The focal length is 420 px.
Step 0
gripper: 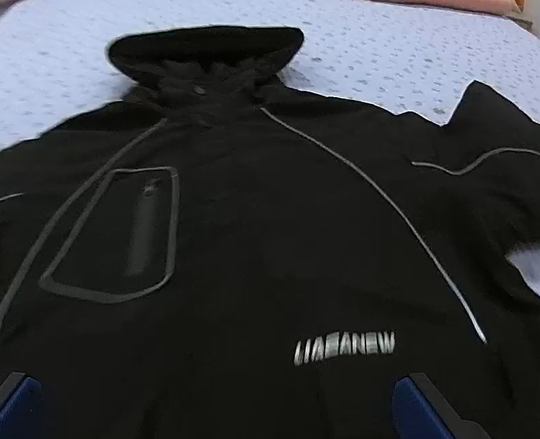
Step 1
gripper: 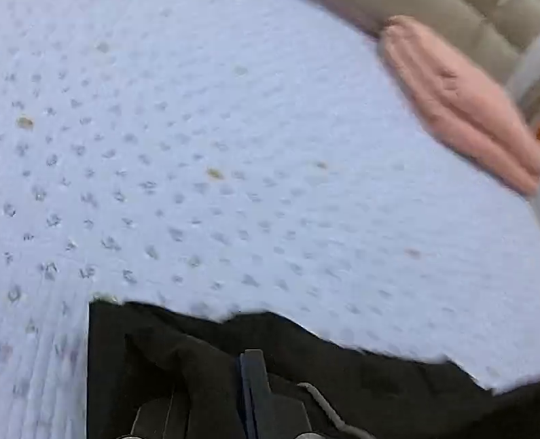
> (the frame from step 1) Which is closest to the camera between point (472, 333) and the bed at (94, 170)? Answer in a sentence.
It looks like the bed at (94, 170) is nearer.
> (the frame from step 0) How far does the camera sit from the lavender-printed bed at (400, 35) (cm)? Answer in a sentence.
The depth is 81.4 centimeters.
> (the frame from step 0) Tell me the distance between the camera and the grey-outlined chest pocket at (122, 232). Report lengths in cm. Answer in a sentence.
The grey-outlined chest pocket at (122, 232) sits about 33.9 centimeters away.
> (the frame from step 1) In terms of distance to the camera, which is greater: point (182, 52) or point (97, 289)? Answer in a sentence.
Point (182, 52) is further.
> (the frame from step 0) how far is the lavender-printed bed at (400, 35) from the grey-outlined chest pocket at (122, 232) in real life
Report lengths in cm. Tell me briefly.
75.1 centimeters
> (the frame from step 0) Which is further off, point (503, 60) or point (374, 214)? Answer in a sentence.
It's point (503, 60).
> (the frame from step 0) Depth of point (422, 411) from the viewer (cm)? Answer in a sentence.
The depth is 9.4 centimeters.
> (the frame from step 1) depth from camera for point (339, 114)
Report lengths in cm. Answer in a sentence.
It's about 79.8 centimeters away.
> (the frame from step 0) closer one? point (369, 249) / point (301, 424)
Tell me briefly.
Going with point (301, 424).
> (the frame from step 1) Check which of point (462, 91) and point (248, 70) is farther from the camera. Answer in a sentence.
That's point (462, 91).
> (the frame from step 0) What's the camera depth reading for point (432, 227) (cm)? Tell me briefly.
Somewhere near 34.3 centimeters.
